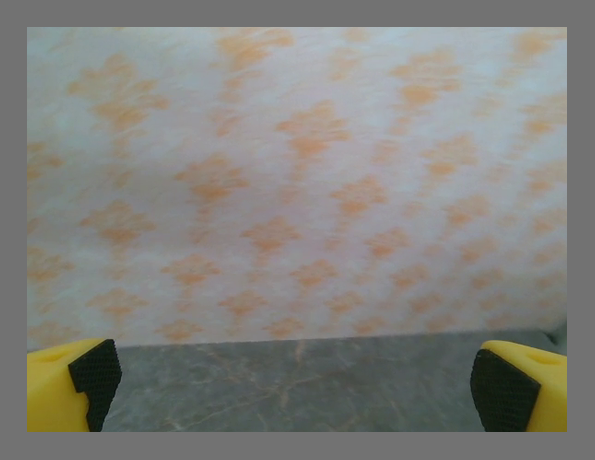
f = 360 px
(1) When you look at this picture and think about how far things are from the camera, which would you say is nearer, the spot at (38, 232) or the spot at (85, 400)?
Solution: The spot at (85, 400).
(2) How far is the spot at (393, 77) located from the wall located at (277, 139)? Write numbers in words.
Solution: Ten centimetres.
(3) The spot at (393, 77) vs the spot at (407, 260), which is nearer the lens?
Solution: The spot at (393, 77).
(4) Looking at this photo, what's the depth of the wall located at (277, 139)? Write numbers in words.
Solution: Twenty-nine centimetres.
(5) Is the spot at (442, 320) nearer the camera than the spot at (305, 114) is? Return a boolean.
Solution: False
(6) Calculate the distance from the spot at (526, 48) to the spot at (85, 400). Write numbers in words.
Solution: Thirty-five centimetres.
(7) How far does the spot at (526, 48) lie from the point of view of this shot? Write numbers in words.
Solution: Twenty-eight centimetres.
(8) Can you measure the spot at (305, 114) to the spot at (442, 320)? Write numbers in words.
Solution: Forty-nine centimetres.
